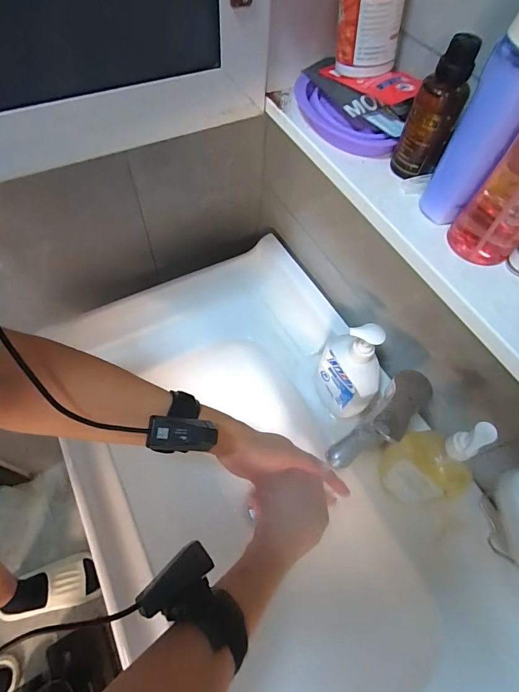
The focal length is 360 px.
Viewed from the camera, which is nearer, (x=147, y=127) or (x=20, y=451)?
(x=147, y=127)

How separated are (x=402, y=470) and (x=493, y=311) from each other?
27.6cm

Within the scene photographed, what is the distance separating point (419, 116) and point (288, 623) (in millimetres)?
609

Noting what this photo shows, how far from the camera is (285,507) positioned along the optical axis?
45.9 cm

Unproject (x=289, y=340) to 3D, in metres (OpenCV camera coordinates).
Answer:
(0.055, -0.011, 0.666)

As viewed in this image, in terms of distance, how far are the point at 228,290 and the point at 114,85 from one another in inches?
16.07

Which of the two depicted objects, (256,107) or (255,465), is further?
(255,465)

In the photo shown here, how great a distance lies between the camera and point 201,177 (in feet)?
2.279

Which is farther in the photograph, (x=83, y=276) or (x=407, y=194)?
(x=83, y=276)

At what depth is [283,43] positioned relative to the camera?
0.357 metres

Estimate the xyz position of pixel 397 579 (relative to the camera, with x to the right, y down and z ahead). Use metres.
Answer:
(0.191, 0.322, 0.502)

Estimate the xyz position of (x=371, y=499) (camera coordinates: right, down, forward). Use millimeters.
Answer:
(166, 227, 537)

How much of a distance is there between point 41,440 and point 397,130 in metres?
1.441

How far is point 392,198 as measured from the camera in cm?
31.0

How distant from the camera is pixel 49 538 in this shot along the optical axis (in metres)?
1.198

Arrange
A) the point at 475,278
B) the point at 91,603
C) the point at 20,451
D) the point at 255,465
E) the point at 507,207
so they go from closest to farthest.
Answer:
the point at 507,207 < the point at 475,278 < the point at 255,465 < the point at 91,603 < the point at 20,451

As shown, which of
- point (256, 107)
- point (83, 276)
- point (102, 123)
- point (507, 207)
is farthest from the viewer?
point (83, 276)

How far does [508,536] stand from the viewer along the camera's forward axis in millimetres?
372

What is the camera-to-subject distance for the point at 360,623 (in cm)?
48.5

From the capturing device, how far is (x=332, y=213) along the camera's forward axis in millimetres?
586

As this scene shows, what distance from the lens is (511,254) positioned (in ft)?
0.885

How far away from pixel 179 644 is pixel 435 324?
0.458 meters

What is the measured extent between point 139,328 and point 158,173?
28.4 centimetres
